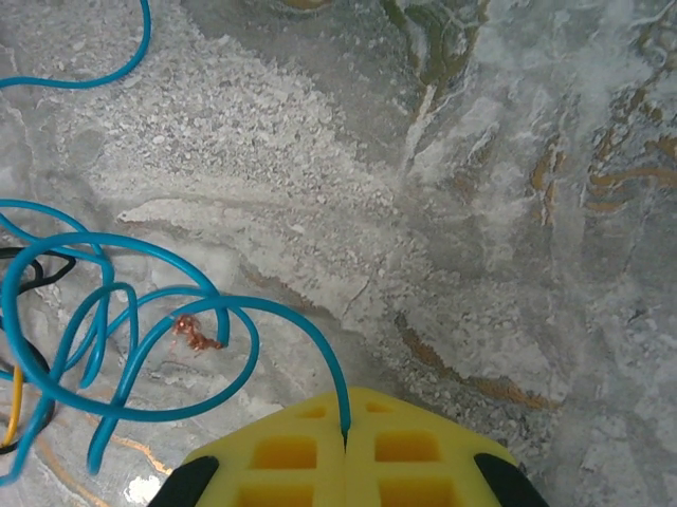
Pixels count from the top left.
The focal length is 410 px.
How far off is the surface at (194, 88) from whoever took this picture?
It's 11.4 cm away.

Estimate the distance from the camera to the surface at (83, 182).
That's 11.7 cm.

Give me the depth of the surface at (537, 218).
It's roughly 9.4 cm from the lens.

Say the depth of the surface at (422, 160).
Somewhere near 10.0 cm.

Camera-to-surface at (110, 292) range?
Looks like 11.1 cm.

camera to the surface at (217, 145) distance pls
Depth: 11.1 cm.

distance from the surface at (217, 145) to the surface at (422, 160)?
It's about 5.4 cm.

